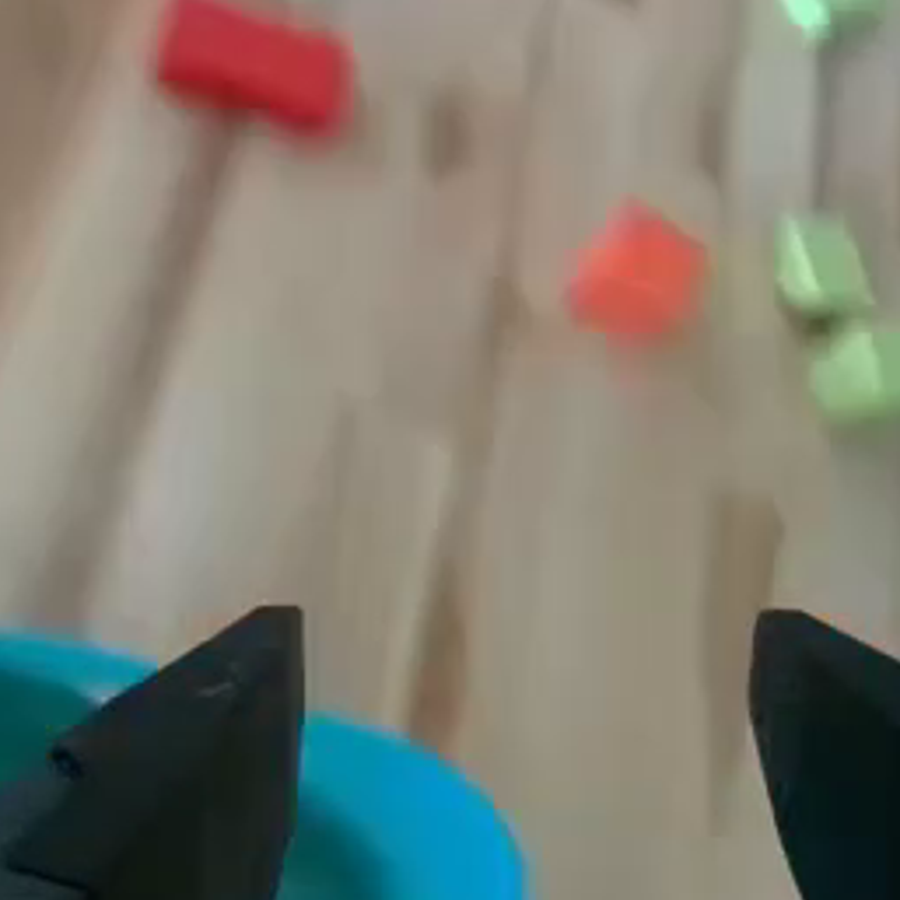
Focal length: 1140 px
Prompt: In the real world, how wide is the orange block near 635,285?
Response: 3.9 centimeters.

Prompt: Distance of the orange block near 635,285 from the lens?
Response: 36.8 centimeters.

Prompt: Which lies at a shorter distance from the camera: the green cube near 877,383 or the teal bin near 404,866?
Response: The teal bin.

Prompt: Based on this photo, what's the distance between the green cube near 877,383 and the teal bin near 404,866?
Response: 24.3 centimeters.

